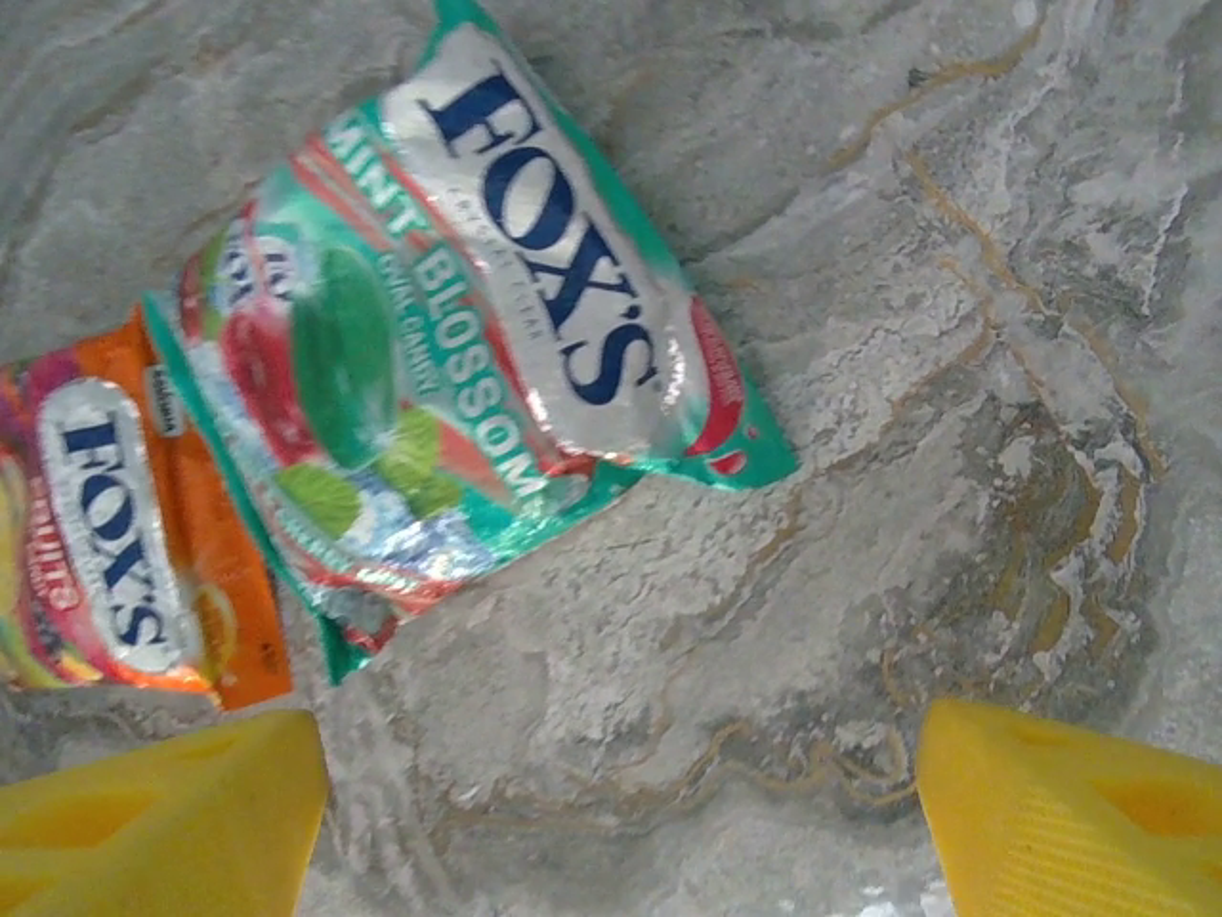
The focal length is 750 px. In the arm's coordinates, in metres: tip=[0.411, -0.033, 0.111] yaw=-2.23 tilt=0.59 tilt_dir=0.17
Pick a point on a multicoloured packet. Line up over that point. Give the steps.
Multicoloured packet: pixel (440, 342)
Spot straight below the gripper: (790, 586)
Gap right in the picture ≈ -0.065 m
Gap up in the picture ≈ 0.057 m
Picture right, in the arm's axes = (cos(yaw), sin(yaw)) = (cos(-2.23), sin(-2.23)) = (-0.612, -0.790)
Picture up, in the arm's axes = (-sin(yaw), cos(yaw)) = (0.790, -0.612)
Move = gap right × picture right + gap up × picture up = -0.065 × (-0.612, -0.790) + 0.057 × (0.790, -0.612) = (0.085, 0.016) m
New position = tip + move = (0.411, -0.033) + (0.085, 0.016) = (0.496, -0.017) m
Length of the move = √(0.085² + 0.016²) = 0.086 m
Lined up already (within 0.02 m)? 0.086 ≥ 0.02, so no
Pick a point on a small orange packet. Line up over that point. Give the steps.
Small orange packet: pixel (134, 574)
Spot straight below the gripper: (790, 586)
Gap right in the picture ≈ -0.199 m
Gap up in the picture ≈ -0.006 m
Picture right, in the arm's axes = (cos(yaw), sin(yaw)) = (cos(-2.23), sin(-2.23)) = (-0.612, -0.790)
Picture up, in the arm's axes = (-sin(yaw), cos(yaw)) = (0.790, -0.612)
Move = gap right × picture right + gap up × picture up = -0.199 × (-0.612, -0.790) + (-0.006) × (0.790, -0.612) = (0.117, 0.161) m
New position = tip + move = (0.411, -0.033) + (0.117, 0.161) = (0.528, 0.128) m
Length of the move = √(0.117² + 0.161²) = 0.199 m
Lined up already (within 0.02 m)? 0.199 ≥ 0.02, so no
